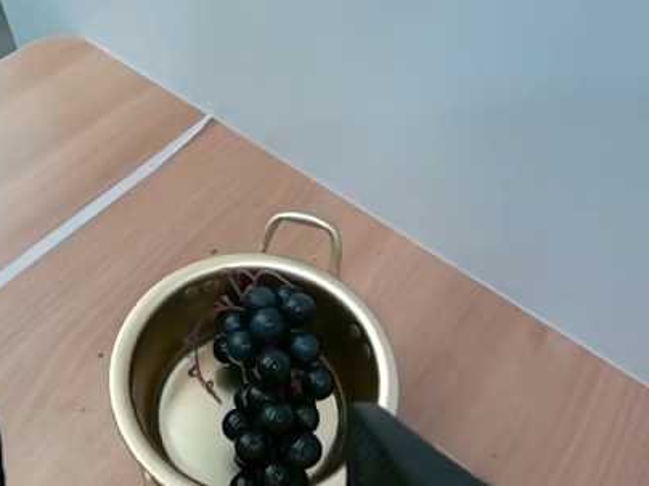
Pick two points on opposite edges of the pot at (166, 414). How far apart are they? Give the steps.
True span ≈ 16.4 cm
Edge pixels: (127, 444), (378, 321)
Apparent span = √((378 - 127)² + (444 - 321)²) = 280 px
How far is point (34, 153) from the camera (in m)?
0.555
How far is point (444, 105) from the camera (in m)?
0.405
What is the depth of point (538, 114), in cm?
36.4
